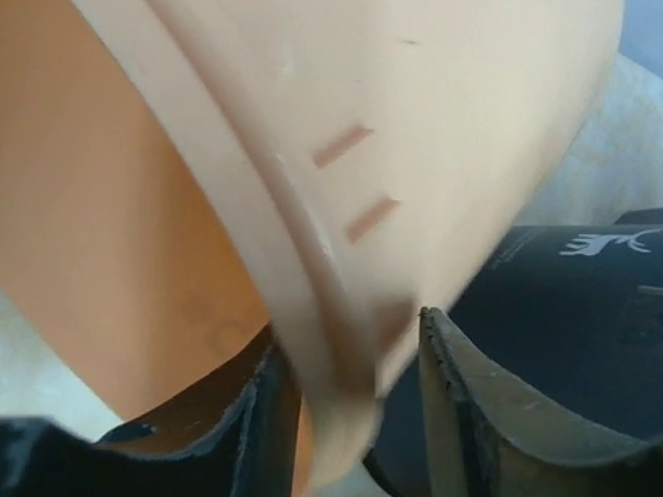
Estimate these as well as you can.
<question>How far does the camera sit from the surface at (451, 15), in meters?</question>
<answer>0.120 m.</answer>
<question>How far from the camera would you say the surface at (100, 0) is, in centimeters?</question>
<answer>7.7 cm.</answer>
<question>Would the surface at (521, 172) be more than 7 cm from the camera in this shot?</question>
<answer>Yes.</answer>
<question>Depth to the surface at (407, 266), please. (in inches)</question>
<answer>5.0 in.</answer>
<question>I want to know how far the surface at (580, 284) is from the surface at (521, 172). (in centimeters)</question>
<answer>14.1 cm.</answer>
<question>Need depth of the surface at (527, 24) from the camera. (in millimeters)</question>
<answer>142 mm.</answer>
